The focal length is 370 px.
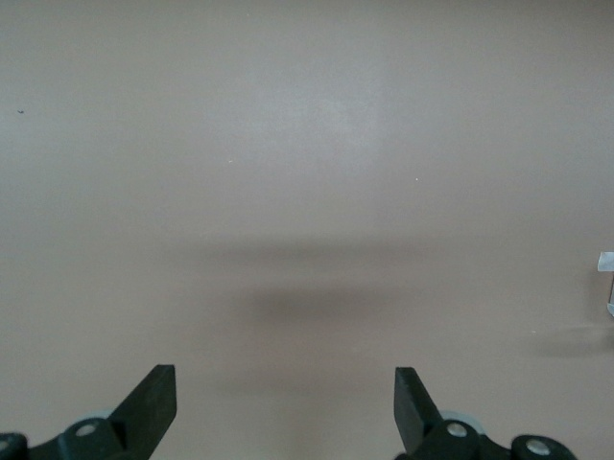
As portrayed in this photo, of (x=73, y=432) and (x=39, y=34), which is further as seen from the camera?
(x=39, y=34)

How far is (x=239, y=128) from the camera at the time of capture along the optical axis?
542 mm

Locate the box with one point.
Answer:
(607, 262)

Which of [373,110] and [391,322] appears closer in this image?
[373,110]

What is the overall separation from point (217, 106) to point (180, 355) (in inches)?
15.53

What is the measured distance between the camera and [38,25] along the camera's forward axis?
523mm

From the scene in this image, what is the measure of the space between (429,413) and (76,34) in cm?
64.7

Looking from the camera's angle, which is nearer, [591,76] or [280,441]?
[591,76]

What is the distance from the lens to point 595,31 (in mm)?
512

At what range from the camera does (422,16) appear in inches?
20.16

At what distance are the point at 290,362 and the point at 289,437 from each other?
0.136 meters

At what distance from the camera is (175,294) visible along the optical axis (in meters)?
0.585

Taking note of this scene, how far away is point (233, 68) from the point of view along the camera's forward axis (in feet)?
1.731

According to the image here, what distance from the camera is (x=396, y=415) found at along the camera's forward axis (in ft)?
0.490

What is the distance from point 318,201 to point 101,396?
1.596 ft

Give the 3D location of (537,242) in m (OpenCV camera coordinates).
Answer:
(0.347, 0.013, 0.562)

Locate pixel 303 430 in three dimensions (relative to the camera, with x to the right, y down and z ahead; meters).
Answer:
(-0.011, 0.330, 0.620)

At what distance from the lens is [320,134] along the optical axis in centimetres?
54.1
